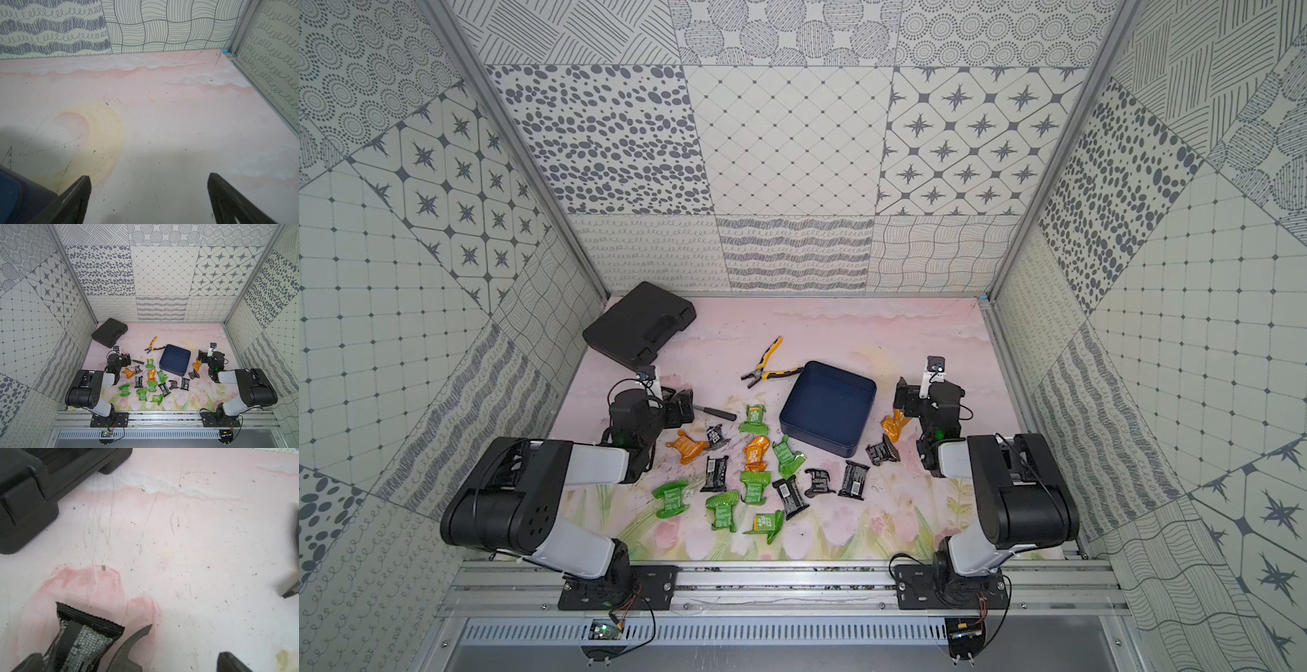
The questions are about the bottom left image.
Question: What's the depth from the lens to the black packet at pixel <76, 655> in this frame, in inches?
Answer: That's 4.4 inches.

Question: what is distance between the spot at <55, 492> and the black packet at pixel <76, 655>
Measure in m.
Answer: Looks like 0.138 meters.

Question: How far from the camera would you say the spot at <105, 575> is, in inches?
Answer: About 6.7 inches from the camera.

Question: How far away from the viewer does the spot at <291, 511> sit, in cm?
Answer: It's 28.1 centimeters away.

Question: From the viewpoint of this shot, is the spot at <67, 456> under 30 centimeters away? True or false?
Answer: true

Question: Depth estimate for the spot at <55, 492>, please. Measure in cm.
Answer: Close to 16.8 centimeters.

